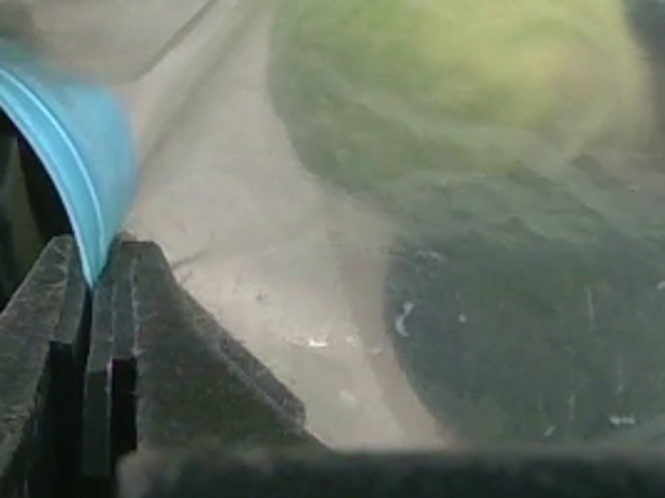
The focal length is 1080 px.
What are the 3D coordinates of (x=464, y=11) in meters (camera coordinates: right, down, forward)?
(0.039, -0.072, 0.330)

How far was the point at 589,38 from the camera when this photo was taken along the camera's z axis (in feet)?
1.046

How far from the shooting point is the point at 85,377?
0.107 metres

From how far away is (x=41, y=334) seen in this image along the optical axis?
0.340ft

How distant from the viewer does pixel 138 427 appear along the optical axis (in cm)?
8.4

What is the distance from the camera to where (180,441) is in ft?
0.264

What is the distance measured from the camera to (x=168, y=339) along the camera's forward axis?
0.103 m

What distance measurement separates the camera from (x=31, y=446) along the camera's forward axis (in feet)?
0.254

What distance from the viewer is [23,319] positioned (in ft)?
0.353

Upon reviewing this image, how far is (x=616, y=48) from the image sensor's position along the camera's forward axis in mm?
316
